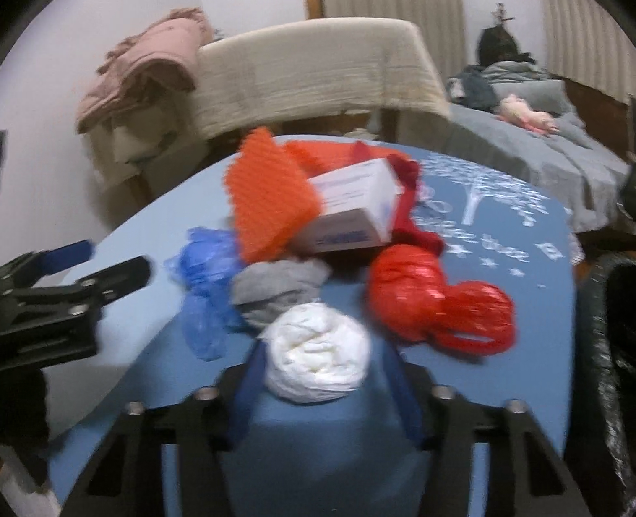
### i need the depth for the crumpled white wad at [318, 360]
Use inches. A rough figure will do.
Roughly 4 inches

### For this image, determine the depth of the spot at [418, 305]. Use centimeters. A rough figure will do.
Roughly 13 centimeters

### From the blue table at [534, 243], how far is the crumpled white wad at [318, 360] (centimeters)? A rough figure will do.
Roughly 23 centimeters

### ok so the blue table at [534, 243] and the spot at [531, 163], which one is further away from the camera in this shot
The spot at [531, 163]

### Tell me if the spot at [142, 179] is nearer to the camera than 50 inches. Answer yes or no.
Yes

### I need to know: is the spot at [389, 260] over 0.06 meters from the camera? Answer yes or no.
Yes

